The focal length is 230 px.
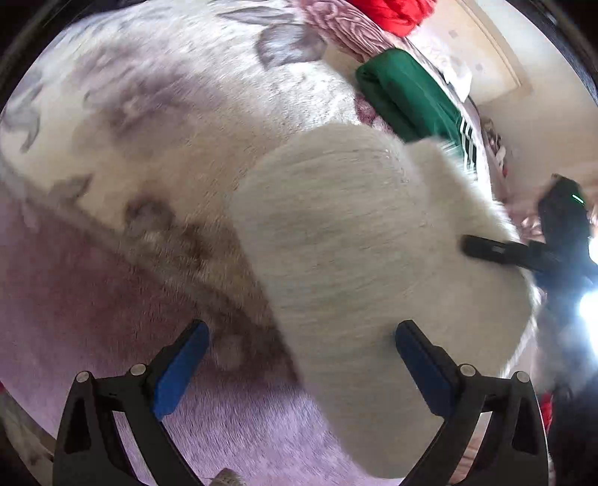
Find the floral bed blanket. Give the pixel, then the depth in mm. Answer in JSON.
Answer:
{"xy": [157, 123], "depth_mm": 149}

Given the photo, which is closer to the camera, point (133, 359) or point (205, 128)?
point (133, 359)

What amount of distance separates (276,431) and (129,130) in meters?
0.305

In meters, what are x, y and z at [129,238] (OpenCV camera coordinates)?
(-0.122, -0.010, 0.134)

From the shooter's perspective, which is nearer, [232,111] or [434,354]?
[434,354]

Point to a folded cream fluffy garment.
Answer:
[358,261]

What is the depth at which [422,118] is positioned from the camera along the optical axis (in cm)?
27.7

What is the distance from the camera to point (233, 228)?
0.175 meters

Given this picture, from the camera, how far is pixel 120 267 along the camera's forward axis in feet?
0.424

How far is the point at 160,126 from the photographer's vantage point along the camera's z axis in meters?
0.150

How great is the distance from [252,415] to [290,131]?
277mm

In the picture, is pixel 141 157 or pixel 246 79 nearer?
pixel 141 157

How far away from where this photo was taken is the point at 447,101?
13.39 inches

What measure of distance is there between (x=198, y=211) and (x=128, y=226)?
57mm

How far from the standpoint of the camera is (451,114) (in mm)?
335

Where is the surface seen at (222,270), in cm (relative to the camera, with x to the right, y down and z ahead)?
(-5.6, 1.4, 16.8)

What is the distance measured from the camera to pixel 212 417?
14.5 centimetres

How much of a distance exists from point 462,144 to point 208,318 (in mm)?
501

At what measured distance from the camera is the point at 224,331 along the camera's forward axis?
162 mm
